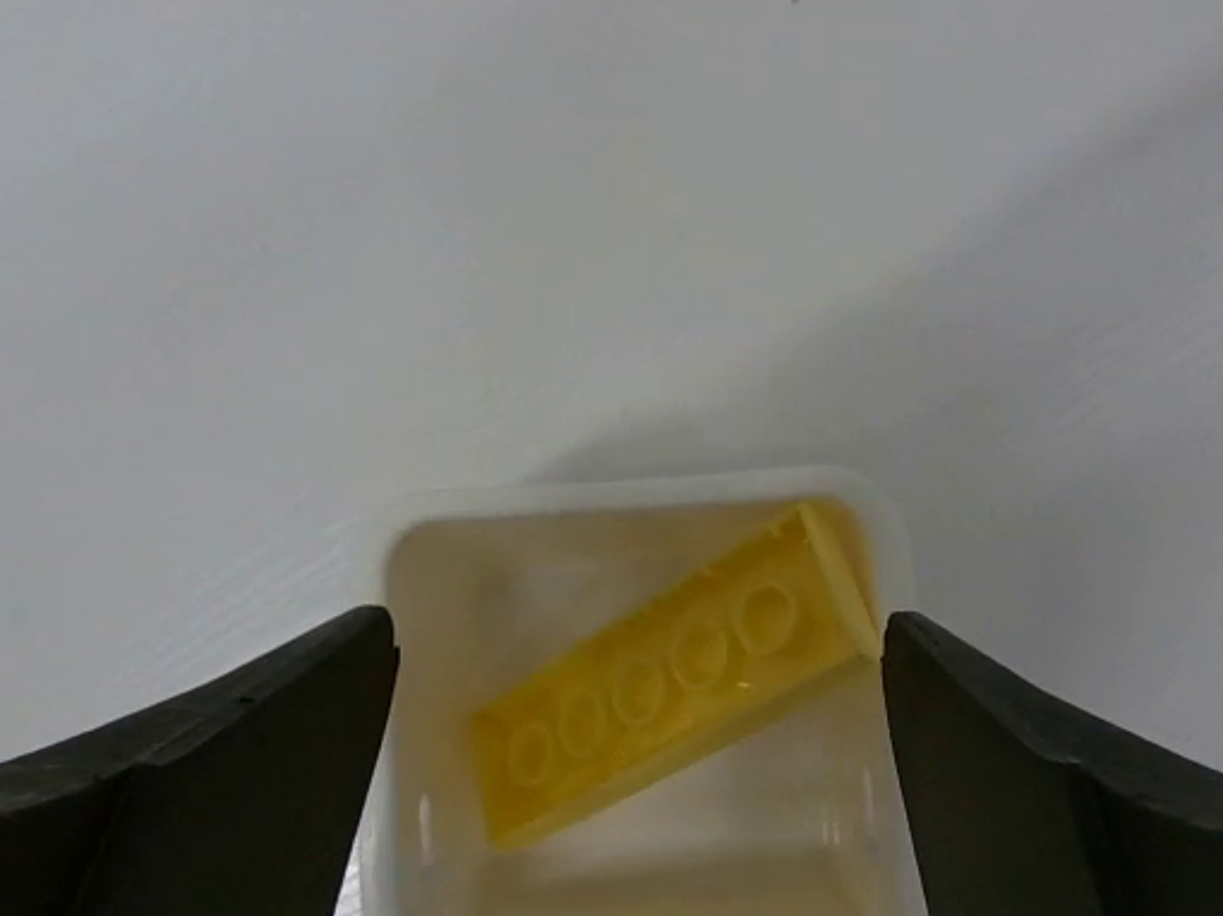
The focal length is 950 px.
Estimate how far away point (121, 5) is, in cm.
23.7
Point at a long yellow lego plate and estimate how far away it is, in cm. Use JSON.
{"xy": [675, 677], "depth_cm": 17.5}
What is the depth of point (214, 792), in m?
0.092
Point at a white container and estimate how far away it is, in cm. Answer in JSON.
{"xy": [416, 905], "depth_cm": 17.2}
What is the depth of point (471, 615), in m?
0.212
